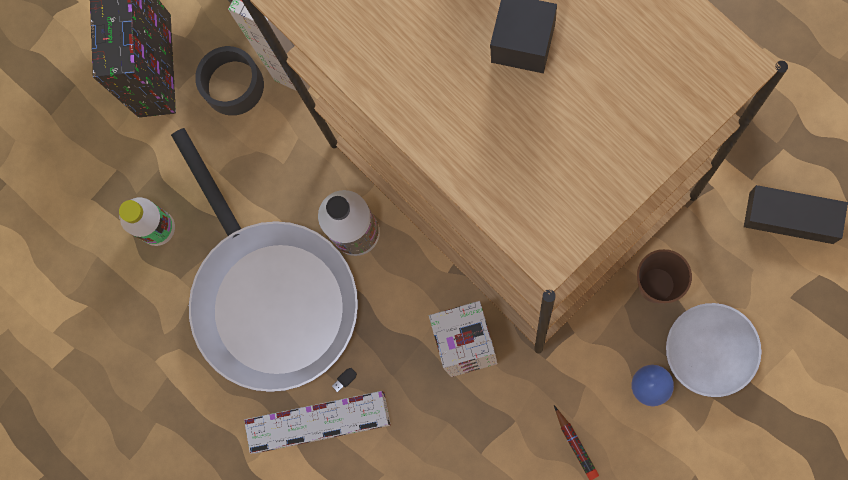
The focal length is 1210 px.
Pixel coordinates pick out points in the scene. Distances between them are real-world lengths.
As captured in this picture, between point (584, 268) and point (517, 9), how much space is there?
0.327 metres

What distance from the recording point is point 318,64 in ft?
3.855

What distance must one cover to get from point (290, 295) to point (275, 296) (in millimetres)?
22

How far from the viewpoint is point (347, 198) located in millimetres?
1600

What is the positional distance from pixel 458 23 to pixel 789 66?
2.476 feet

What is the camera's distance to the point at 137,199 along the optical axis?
168.0 centimetres

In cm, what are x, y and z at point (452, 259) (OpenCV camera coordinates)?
(4.1, 2.8, 171.8)

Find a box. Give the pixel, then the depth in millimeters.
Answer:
(134, 54), 1612 millimeters

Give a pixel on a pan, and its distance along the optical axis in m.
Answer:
(268, 297), 1.736 m

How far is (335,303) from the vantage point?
172.7cm

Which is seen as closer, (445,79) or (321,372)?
(445,79)

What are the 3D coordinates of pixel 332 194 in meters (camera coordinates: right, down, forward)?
(-0.123, -0.061, 1.622)

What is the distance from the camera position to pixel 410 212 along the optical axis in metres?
1.734

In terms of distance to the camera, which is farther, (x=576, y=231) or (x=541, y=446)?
(x=541, y=446)

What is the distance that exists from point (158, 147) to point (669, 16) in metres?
0.899

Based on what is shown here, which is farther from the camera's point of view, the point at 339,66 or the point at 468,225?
the point at 468,225

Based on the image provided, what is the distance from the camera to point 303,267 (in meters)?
1.740

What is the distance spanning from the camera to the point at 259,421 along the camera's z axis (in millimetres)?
1671

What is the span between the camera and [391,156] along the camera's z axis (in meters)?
1.352
